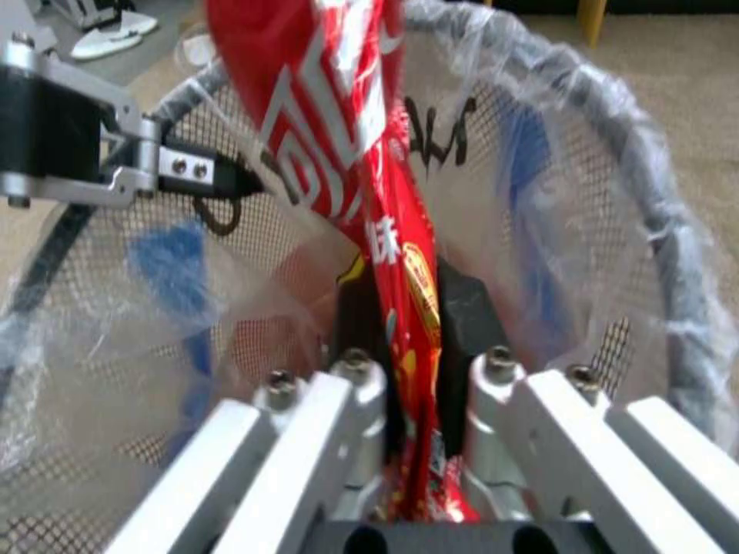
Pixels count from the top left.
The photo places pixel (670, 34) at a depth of 1.214 meters.
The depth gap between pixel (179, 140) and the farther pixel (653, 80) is 0.858 meters.
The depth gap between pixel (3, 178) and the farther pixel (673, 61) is 0.982 meters.
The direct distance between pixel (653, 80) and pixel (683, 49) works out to 0.205 meters.
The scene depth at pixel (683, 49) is 1.143 meters.
